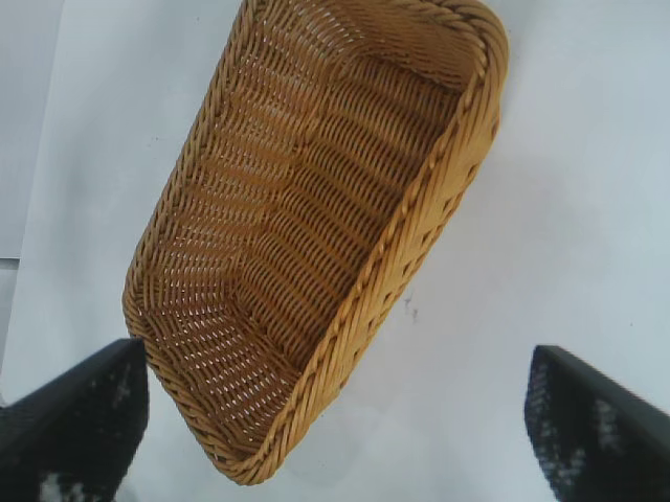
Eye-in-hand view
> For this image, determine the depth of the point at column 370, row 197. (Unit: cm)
I'd estimate 35.9 centimetres.
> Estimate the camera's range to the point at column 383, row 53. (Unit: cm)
Depth: 36.1 centimetres.
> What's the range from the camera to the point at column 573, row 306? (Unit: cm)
Somewhere near 28.2 centimetres.
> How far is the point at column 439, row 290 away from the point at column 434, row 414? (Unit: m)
0.073 metres or so.
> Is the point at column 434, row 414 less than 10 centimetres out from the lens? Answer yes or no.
no
